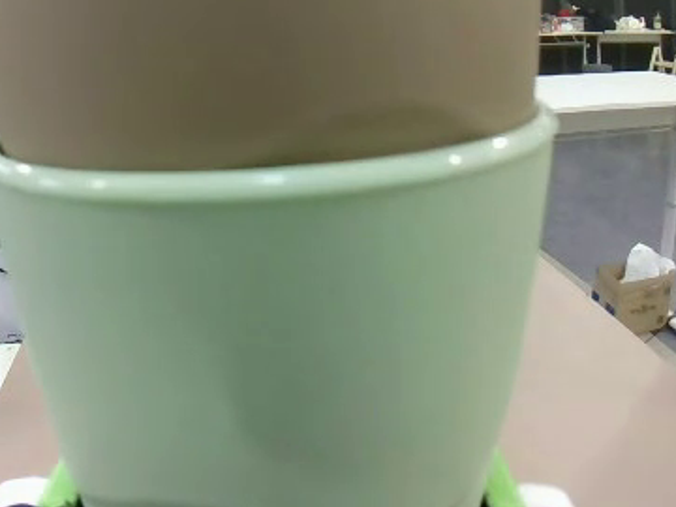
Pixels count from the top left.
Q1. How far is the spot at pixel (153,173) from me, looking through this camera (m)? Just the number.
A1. 0.065

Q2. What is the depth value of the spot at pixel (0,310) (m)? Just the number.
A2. 2.311

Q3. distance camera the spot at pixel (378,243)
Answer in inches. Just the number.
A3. 2.5

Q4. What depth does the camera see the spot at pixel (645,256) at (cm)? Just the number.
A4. 239.7

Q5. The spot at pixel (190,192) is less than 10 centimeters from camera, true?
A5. Yep

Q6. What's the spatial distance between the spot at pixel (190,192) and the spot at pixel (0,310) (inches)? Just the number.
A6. 101.7

